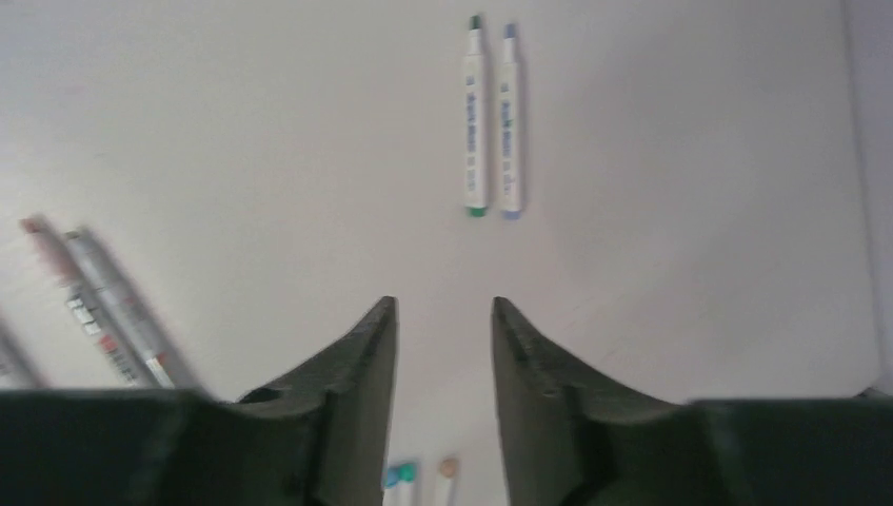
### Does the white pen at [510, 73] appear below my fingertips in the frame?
no

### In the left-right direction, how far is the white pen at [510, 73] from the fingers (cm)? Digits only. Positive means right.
+3.7

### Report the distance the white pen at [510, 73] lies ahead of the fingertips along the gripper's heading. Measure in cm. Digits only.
16.6

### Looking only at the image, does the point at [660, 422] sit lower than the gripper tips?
yes

